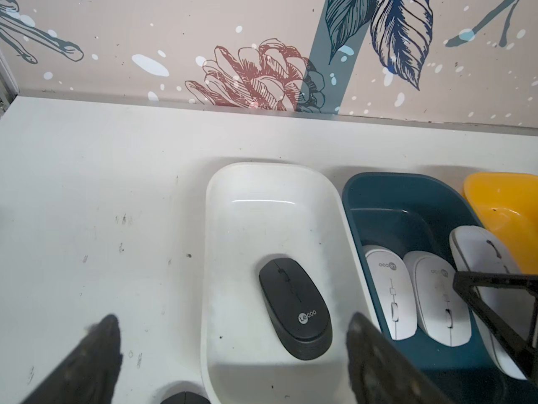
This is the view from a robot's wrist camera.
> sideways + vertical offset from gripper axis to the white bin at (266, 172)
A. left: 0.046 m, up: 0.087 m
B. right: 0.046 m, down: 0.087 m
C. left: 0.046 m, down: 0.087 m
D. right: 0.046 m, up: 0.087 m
B. right: 0.046 m, down: 0.087 m
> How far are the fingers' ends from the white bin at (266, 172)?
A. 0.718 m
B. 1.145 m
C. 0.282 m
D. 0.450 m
C. 0.282 m
